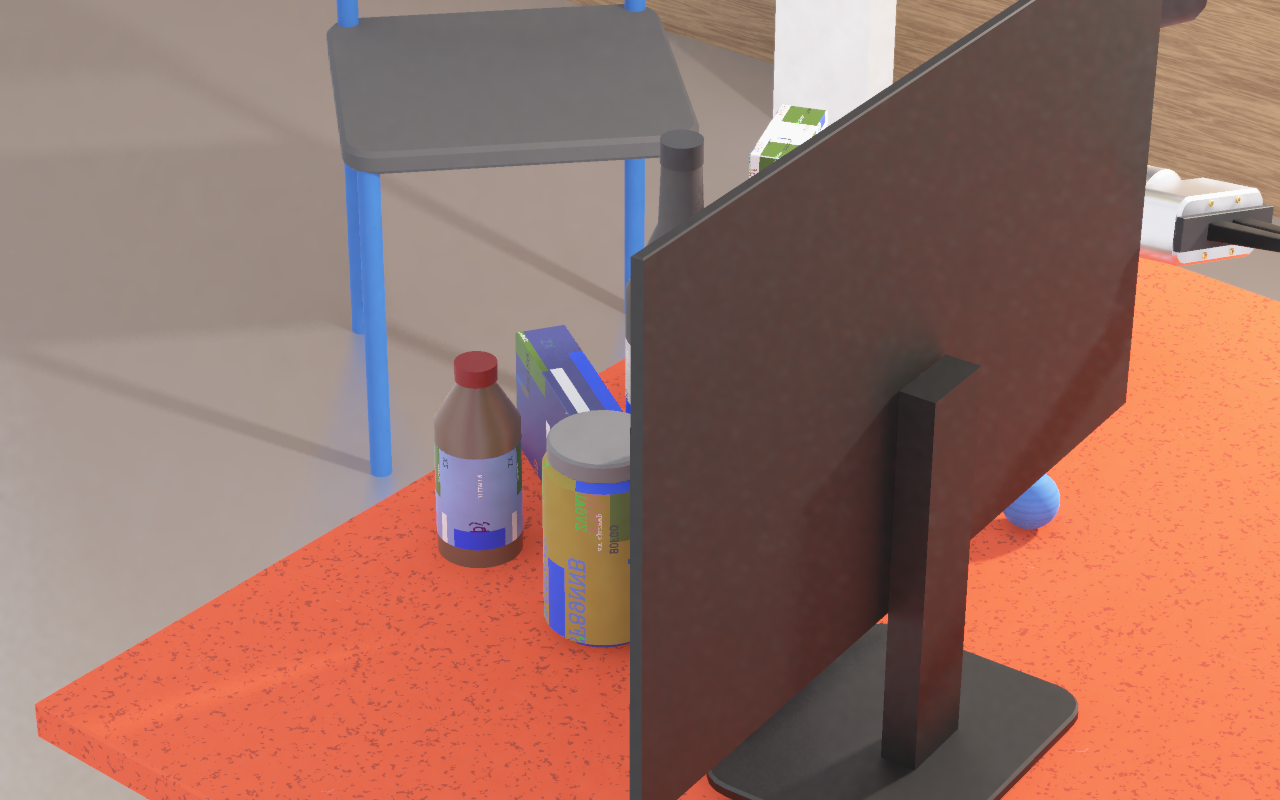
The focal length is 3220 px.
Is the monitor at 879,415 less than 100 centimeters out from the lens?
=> no
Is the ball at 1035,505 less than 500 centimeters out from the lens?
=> yes
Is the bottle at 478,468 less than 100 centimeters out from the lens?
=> no
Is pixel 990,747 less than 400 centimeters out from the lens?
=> yes
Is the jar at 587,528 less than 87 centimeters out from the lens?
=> no
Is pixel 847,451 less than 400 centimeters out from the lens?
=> yes
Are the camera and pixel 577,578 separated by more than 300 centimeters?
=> no
